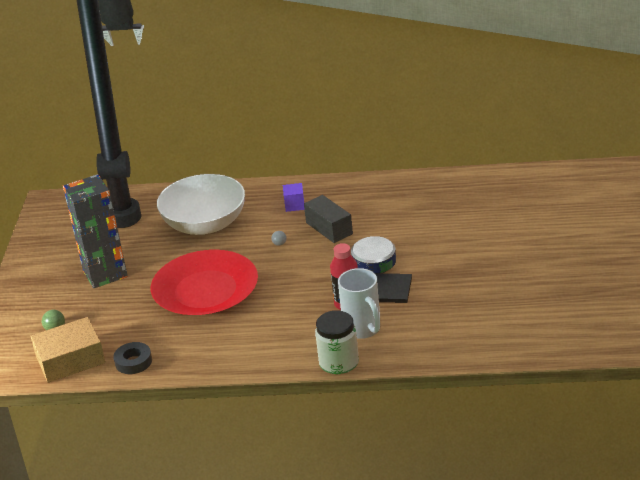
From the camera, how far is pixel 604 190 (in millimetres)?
2803

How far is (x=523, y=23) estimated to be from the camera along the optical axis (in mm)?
5243

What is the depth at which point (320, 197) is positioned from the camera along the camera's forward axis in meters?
2.788

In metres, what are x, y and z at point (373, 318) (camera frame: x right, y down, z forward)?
(0.095, 0.140, 2.477)

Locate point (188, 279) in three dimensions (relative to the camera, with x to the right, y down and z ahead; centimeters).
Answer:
(-25.3, 7.6, 268.0)

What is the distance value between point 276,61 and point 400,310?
2.883 m

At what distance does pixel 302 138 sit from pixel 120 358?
95.36 inches

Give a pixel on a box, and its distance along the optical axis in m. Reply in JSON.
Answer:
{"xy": [95, 230], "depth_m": 2.625}

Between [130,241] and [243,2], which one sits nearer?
[130,241]

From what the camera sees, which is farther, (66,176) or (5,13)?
(5,13)

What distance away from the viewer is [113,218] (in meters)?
2.630

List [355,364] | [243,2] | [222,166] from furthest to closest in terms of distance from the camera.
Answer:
[243,2] > [222,166] > [355,364]

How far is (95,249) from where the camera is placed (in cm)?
264.6

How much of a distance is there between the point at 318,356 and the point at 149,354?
307mm

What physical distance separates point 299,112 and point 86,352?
8.530 ft

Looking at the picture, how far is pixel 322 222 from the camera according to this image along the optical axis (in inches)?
108.00

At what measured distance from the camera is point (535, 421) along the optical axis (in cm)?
356.4

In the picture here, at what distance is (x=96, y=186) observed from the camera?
2.610m
